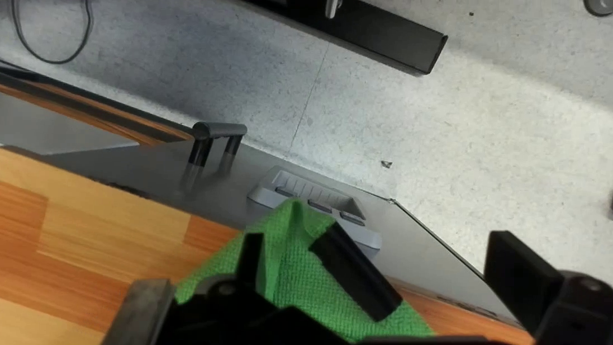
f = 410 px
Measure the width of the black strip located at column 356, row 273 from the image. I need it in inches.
0.7 in

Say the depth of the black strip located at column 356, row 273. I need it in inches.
7.6 in

